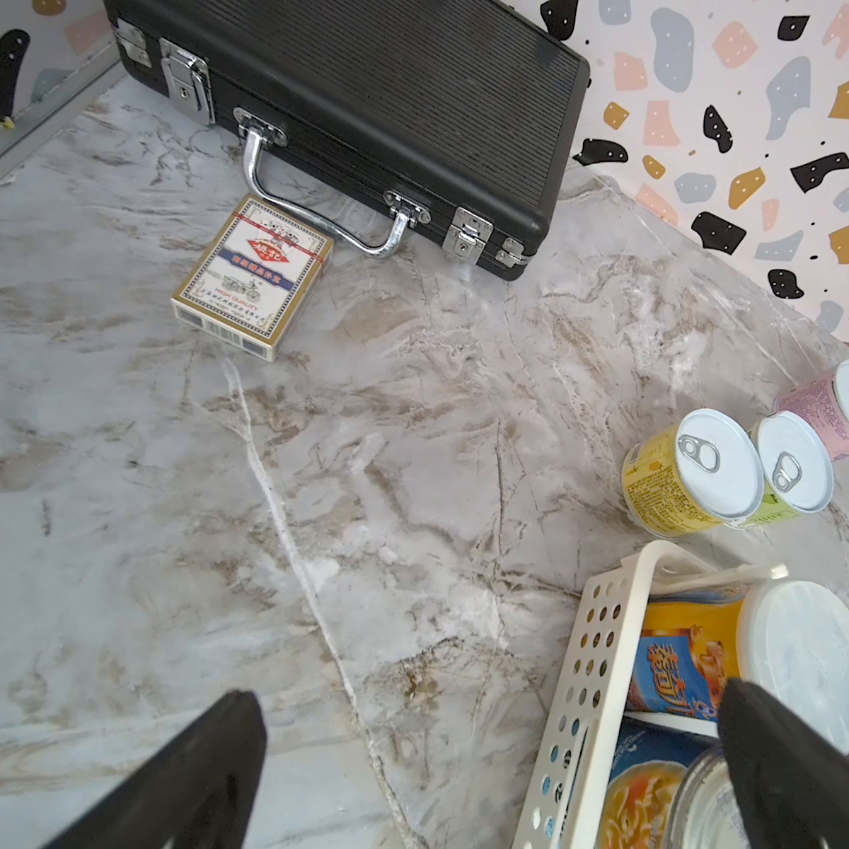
The black briefcase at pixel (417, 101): offset from the fingertips, in the hand frame?
left by 0.051 m, then up by 0.135 m, then forward by 0.328 m
How far the fingers are from the frosted-lidded can at pixel (847, 405)?
approximately 0.435 m
